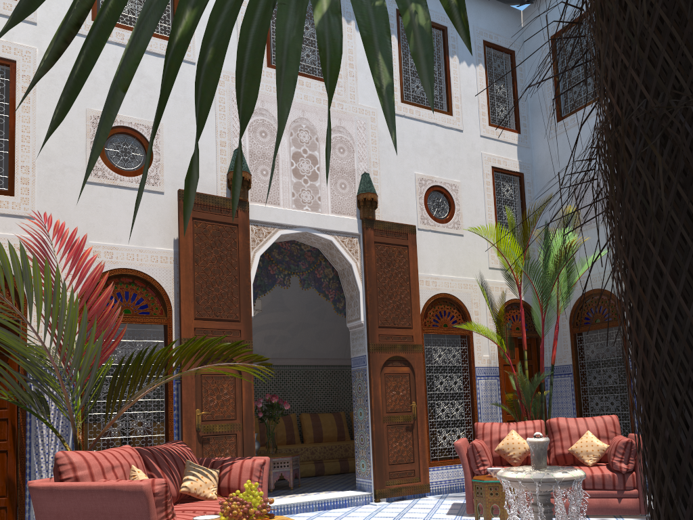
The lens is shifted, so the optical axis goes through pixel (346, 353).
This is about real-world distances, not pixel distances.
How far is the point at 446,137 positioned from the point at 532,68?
5.21 ft

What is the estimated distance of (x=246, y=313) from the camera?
467cm

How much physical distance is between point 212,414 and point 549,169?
4.47 metres

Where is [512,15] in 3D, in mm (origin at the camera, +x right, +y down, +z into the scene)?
(1873, -3813, 6682)

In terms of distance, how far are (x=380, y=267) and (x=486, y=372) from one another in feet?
5.14

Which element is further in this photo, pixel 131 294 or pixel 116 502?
pixel 131 294

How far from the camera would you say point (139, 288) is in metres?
4.38

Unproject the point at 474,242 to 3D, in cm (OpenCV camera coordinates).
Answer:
(131, -113, 604)

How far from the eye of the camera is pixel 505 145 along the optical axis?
6401 millimetres

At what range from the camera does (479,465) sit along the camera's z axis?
14.3ft

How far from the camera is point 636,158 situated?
437 millimetres

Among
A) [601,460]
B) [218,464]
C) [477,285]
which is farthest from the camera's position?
[477,285]

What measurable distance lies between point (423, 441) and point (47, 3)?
451 cm

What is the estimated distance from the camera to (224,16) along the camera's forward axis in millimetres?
1335

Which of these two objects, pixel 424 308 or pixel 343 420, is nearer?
pixel 424 308

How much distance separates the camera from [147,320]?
14.3 ft

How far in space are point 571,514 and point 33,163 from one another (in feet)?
13.2

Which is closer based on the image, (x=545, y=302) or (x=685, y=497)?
(x=685, y=497)

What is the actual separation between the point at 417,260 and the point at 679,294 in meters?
5.19

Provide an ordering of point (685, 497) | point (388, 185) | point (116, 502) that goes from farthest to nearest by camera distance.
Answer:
point (388, 185), point (116, 502), point (685, 497)

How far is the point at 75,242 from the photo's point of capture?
361cm

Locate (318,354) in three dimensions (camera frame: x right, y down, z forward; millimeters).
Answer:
(-361, 10, 7620)

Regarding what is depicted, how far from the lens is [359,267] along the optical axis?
531 cm
